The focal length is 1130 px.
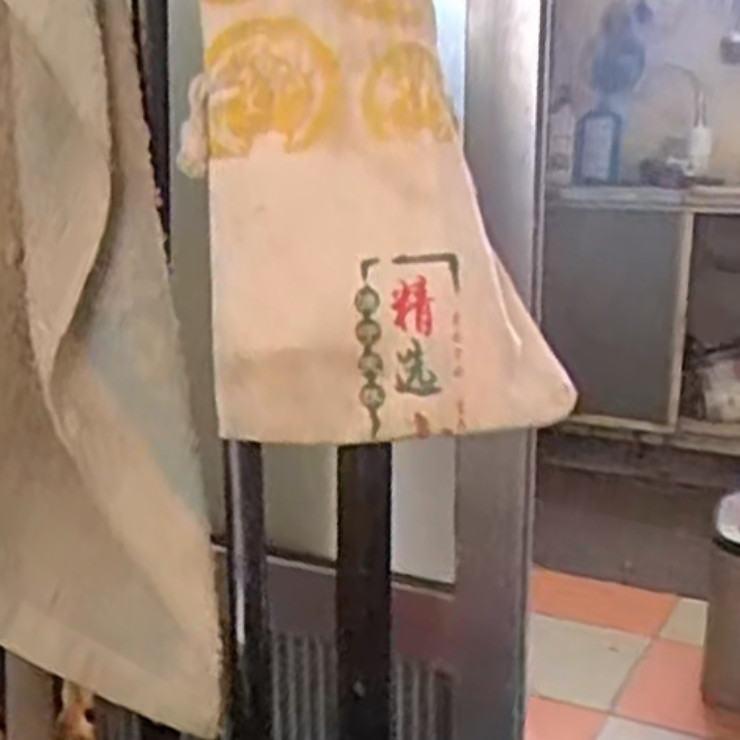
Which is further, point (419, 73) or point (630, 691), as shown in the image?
point (630, 691)

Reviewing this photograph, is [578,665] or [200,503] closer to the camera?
[200,503]

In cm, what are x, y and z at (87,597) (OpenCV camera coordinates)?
(-13.5, 10.9, 53.8)

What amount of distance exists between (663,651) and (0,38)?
184.3cm

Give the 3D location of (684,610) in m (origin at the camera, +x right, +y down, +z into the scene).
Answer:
(0.632, 0.484, 2.297)

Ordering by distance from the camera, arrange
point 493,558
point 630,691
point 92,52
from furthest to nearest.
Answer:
point 630,691
point 493,558
point 92,52

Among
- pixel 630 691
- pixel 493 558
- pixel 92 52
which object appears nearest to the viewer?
pixel 92 52

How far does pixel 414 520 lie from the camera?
852 mm

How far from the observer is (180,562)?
1.785 feet

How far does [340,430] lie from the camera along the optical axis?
55.4cm

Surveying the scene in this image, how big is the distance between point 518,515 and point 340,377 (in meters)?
0.345

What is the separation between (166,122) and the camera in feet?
1.815

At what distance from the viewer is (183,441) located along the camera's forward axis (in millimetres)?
549

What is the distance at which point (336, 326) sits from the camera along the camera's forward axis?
0.563 meters

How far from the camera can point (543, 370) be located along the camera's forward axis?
0.611 metres

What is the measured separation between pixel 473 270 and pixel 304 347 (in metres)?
0.095

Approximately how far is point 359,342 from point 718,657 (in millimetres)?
1541

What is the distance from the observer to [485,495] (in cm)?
85.2

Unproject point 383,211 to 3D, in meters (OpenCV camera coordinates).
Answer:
(0.007, -0.079, 0.561)

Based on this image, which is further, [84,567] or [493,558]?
[493,558]

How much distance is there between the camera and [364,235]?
0.562m

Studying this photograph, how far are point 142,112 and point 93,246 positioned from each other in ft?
0.229

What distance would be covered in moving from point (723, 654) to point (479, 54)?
1.413 m
